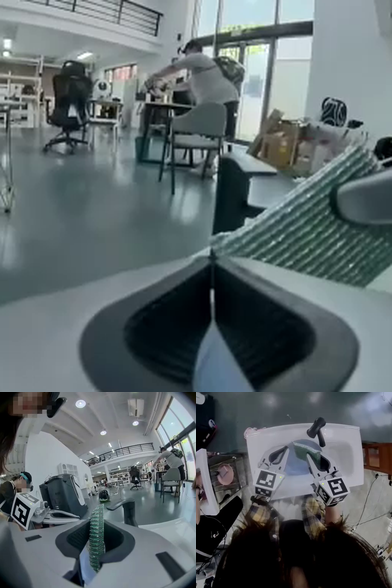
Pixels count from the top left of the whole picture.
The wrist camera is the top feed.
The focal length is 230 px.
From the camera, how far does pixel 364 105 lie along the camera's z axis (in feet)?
9.156

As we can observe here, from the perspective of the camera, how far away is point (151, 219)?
4.927 ft

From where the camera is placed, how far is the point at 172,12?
523.6 centimetres

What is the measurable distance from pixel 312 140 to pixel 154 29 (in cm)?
583.5

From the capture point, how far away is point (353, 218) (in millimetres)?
115

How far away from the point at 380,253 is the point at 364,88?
393.5cm

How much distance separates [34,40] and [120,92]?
310.3 centimetres

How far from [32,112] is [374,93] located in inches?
283.96

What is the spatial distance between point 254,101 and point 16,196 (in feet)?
14.794

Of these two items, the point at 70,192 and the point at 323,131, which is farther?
the point at 323,131

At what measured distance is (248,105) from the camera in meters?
4.669

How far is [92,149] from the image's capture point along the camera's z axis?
3.066 m

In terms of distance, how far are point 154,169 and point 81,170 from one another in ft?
2.528

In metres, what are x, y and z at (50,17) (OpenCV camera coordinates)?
(-3.414, -3.798, 3.676)

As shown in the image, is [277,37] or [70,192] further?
[277,37]

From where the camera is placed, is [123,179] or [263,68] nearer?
[123,179]

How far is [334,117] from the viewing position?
2.732 meters

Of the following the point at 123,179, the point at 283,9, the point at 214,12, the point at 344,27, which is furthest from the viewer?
the point at 214,12

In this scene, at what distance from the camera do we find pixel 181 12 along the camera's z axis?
4991mm

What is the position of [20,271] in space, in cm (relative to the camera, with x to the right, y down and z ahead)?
(-76.6, 36.3, 89.3)

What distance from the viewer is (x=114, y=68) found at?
24.014ft

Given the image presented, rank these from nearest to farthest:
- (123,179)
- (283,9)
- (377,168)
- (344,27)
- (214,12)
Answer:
(377,168) < (123,179) < (344,27) < (283,9) < (214,12)

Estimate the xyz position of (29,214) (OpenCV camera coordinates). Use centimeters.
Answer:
(-105.3, 16.1, 131.8)
